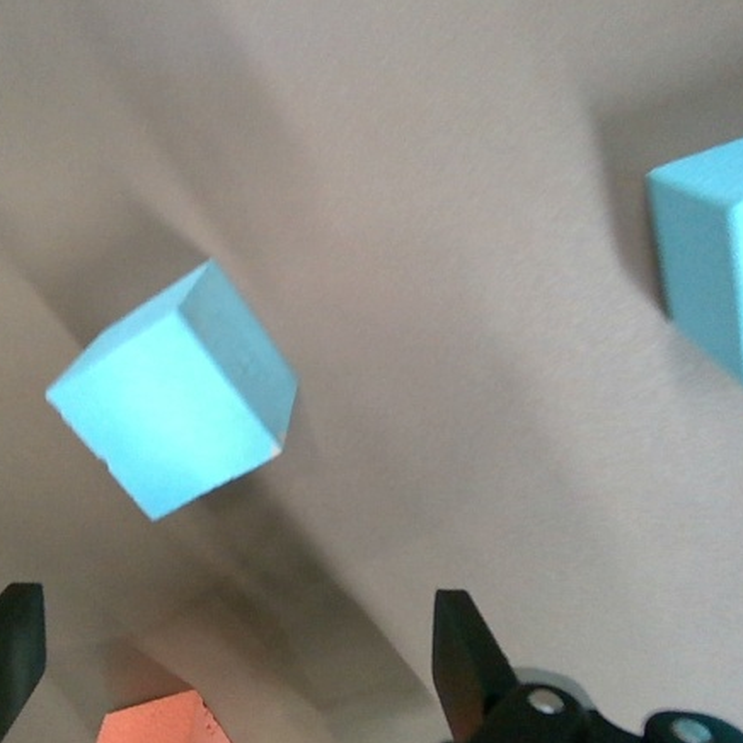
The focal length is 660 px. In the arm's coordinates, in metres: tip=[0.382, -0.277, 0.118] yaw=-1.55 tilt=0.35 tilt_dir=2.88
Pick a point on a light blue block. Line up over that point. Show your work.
Light blue block: at (179, 397)
Where the gripper would land: (270, 468)
Offset right in the image ≈ -0.029 m
Offset up in the image ≈ 0.028 m
Image right, in the arm's axes = (cos(yaw), sin(yaw)) = (cos(-1.55), sin(-1.55)) = (0.021, -1.000)
Image up, in the arm's axes = (-sin(yaw), cos(yaw)) = (1.000, 0.021)
Move = offset right × image right + offset up × image up = -0.029 × (0.021, -1.000) + 0.028 × (1.000, 0.021) = (0.027, 0.030) m
Goal = tip + move = (0.382, -0.277) + (0.027, 0.030) = (0.409, -0.247) m
Length of the move = √(0.027² + 0.030²) = 0.040 m
Lined up already (within 0.02 m)? 0.040 ≥ 0.02, so no
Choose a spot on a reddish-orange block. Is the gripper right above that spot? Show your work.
Reddish-orange block: at (171, 735)
Where the gripper would land: (270, 468)
Offset right in the image ≈ -0.062 m
Offset up in the image ≈ -0.192 m
Image right, in the arm's axes = (cos(yaw), sin(yaw)) = (cos(-1.55), sin(-1.55)) = (0.021, -1.000)
Image up, in the arm's axes = (-sin(yaw), cos(yaw)) = (1.000, 0.021)
Move = offset right × image right + offset up × image up = -0.062 × (0.021, -1.000) + (-0.192) × (1.000, 0.021) = (-0.193, 0.058) m
Goal = tip + move = (0.382, -0.277) + (-0.193, 0.058) = (0.189, -0.219) m
Length of the move = √((-0.193)² + 0.058²) = 0.202 m
Lined up (within 0.02 m)? 0.202 ≥ 0.02, so no
